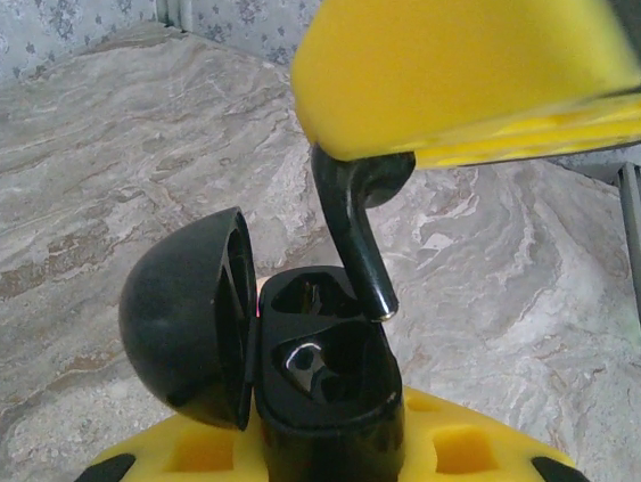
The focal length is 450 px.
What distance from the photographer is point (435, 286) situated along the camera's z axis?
40.2cm

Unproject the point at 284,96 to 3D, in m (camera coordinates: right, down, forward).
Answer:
(-0.048, -0.189, 0.586)

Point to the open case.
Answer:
(331, 402)

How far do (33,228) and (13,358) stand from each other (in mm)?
123

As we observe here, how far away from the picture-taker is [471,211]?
1.595 ft

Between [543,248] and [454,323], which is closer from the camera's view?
[454,323]

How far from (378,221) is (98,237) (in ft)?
0.844

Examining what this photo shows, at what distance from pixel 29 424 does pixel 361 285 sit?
294 millimetres

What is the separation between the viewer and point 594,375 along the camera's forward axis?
36.4cm

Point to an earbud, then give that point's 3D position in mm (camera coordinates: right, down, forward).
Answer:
(354, 237), at (5, 0, 67)

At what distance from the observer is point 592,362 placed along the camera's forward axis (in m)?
0.372

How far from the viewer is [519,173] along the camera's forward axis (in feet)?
1.815

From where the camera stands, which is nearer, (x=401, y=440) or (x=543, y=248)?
(x=401, y=440)

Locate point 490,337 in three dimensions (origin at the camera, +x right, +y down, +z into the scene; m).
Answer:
(0.143, 0.082, 0.374)

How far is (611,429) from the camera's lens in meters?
0.333

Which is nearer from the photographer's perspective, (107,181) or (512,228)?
(107,181)

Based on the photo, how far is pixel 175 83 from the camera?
56.5 centimetres

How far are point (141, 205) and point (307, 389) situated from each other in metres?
0.385

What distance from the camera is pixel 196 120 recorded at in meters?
0.518
